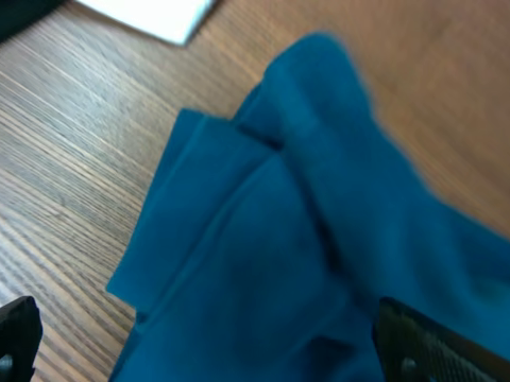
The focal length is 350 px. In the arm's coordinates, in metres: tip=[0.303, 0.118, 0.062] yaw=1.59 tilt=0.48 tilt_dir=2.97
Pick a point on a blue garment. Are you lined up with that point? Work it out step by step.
Blue garment: pixel (295, 227)
Spot straight below the gripper: (193, 264)
Gap right in the picture ≈ 0.050 m
Gap up in the picture ≈ 0.017 m
Picture right, in the arm's axes = (cos(yaw), sin(yaw)) = (cos(1.59), sin(1.59)) = (-0.019, 1.000)
Picture up, in the arm's axes = (-sin(yaw), cos(yaw)) = (-1.000, -0.019)
Move = gap right × picture right + gap up × picture up = 0.050 × (-0.019, 1.000) + 0.017 × (-1.000, -0.019) = (-0.018, 0.050) m
Goal = tip + move = (0.303, 0.118) + (-0.018, 0.050) = (0.285, 0.168) m
Distance to move = √((-0.018)² + 0.050²) = 0.053 m
Lined up (within 0.02 m)? 0.053 ≥ 0.02, so no
